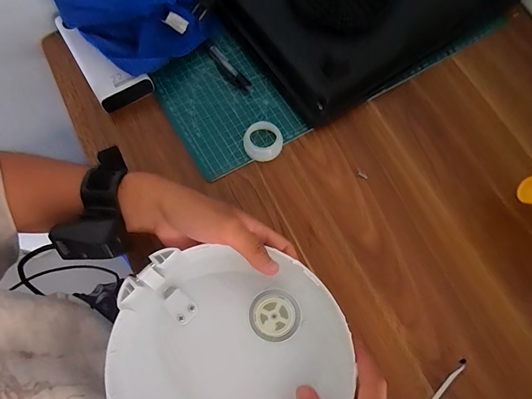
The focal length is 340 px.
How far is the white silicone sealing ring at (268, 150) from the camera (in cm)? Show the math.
Edges: (263, 120), (263, 162)
Physical size parallel to the image plane: about 4.8 cm
Apparent size = 162 - 120 = 42 px
Distance from the camera = focal length * physical size / apparent size = 340 * 4.8 / 42 = 38.9 cm
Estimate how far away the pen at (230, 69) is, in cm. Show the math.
Edges: (205, 46), (248, 90)
Physical size parallel to the image plane: about 7.8 cm
Apparent size = sqrt((248 - 205)^2 + (90 - 46)^2) = 62 px
Distance from the camera = focal length * physical size / apparent size = 340 * 7.8 / 62 = 42.8 cm
